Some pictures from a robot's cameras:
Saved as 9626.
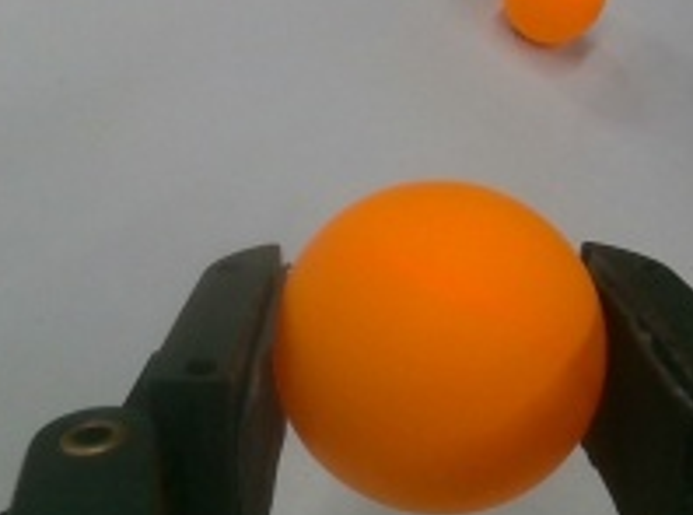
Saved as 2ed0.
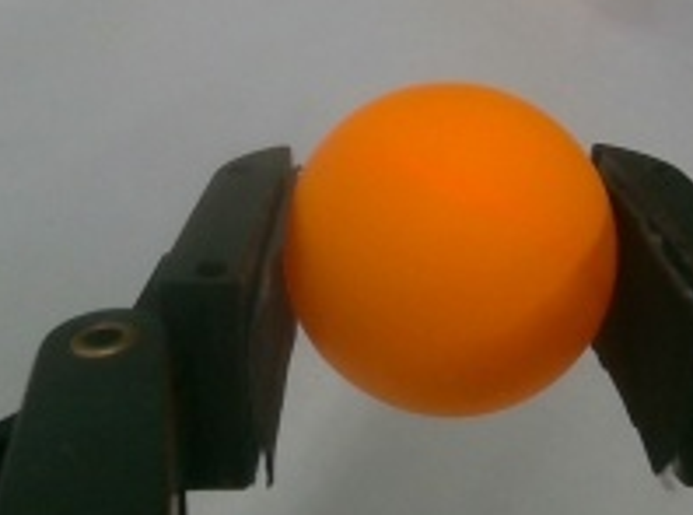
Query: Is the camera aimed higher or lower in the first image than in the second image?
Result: Higher
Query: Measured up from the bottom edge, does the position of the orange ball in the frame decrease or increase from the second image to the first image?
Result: Decrease
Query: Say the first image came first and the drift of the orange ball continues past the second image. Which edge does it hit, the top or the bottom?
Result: The top
